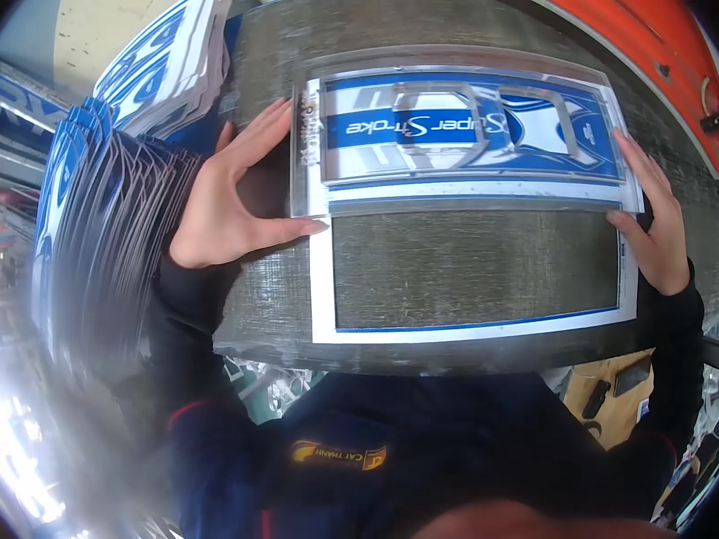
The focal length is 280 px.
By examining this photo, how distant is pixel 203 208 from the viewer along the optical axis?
0.181 metres

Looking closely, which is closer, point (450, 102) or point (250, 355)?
point (450, 102)

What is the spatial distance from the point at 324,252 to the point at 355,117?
11.6 centimetres

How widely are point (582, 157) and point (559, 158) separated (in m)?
0.031

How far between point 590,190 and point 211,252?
0.310m

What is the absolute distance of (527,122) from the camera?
183 mm

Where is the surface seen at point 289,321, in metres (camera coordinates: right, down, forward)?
(-0.061, 0.045, 0.232)

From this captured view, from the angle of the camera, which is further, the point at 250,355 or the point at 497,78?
the point at 250,355

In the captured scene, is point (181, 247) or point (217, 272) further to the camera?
point (217, 272)

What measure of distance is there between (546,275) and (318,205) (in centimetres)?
19.7

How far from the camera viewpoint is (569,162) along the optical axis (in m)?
0.169

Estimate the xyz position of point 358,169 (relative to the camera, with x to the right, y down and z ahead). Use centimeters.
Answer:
(-0.1, -7.9, 20.7)

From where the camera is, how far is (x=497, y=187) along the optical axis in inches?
6.84

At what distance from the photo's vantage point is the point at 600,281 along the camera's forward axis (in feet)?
0.596

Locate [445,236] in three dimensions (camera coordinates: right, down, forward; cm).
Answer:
(6.7, -2.6, 20.7)

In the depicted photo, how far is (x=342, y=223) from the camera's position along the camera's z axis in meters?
0.220

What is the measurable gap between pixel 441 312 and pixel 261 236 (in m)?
0.151

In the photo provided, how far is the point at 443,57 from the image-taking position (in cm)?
18.1

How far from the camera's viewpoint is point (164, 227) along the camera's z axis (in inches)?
8.69

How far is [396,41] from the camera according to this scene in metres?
0.201

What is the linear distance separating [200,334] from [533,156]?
344mm
